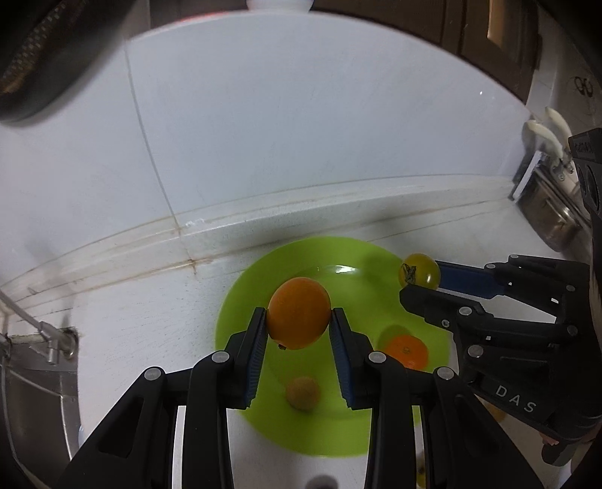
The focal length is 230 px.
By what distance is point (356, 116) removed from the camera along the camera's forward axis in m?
0.19

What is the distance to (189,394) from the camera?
0.06 meters

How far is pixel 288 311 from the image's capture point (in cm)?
10.1

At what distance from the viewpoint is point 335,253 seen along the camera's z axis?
247 mm

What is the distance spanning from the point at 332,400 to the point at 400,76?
0.31 metres

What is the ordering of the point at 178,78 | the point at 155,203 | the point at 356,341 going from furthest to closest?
1. the point at 155,203
2. the point at 178,78
3. the point at 356,341

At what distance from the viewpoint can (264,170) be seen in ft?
0.70

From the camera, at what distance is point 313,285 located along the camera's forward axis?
0.11m

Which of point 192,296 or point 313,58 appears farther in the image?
point 192,296

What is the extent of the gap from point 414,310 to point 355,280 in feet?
0.39

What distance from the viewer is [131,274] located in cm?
23.1

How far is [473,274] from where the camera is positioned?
110 mm

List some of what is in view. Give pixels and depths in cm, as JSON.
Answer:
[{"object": "lime green plate", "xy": [241, 301], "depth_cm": 20.5}, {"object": "tiled wall", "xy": [301, 132], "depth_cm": 19.2}, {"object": "small tan fruit", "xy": [302, 393], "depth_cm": 14.9}]

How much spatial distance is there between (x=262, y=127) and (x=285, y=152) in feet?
0.12

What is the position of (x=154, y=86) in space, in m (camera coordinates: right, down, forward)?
(-0.110, -0.129, 0.114)

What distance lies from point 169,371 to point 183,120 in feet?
0.73

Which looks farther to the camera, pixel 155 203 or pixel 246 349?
pixel 155 203

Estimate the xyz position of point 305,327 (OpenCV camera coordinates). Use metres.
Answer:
(0.003, 0.032, 0.100)
